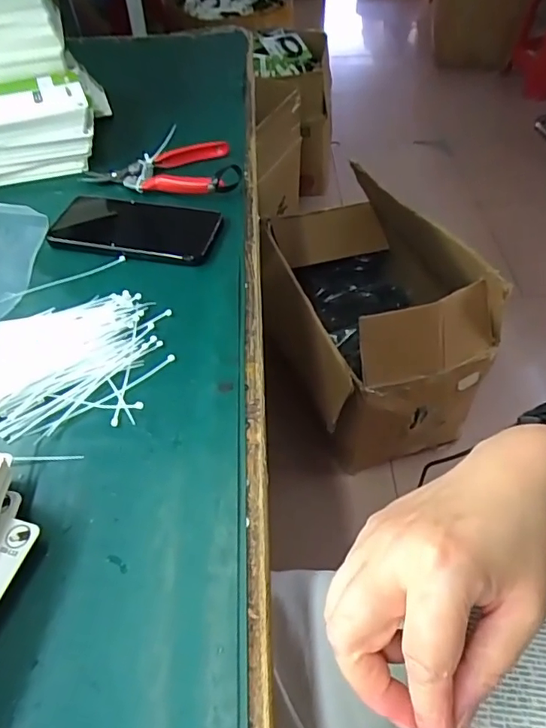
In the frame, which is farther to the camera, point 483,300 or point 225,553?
point 483,300

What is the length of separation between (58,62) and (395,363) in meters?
0.710

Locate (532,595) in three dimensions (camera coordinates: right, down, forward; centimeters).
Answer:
(10.6, 9.5, 21.1)

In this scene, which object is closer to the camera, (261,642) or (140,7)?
(261,642)

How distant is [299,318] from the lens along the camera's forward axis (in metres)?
1.154

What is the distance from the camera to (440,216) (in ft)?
6.081

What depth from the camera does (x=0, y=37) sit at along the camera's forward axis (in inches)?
21.71

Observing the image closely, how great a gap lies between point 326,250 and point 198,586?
116.6cm

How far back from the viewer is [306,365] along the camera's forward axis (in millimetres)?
1188

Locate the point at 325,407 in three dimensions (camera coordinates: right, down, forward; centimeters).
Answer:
(10.7, 9.0, 105.7)

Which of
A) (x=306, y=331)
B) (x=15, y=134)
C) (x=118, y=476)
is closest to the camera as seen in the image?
(x=118, y=476)

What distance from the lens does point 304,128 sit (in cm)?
164.7

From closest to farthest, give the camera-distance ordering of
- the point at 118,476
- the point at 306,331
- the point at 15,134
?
1. the point at 118,476
2. the point at 15,134
3. the point at 306,331

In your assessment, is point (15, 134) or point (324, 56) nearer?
point (15, 134)

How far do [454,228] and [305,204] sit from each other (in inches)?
21.24

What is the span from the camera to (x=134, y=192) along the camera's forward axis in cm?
54.1

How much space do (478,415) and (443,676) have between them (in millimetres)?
1313

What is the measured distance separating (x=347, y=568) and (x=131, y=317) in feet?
0.876

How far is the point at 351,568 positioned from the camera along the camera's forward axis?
0.763 feet

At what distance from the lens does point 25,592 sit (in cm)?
28.6

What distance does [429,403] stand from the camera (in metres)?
1.009

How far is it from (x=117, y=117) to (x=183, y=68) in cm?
13.2

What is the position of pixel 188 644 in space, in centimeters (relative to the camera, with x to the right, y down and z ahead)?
(-4.4, 14.6, 26.8)
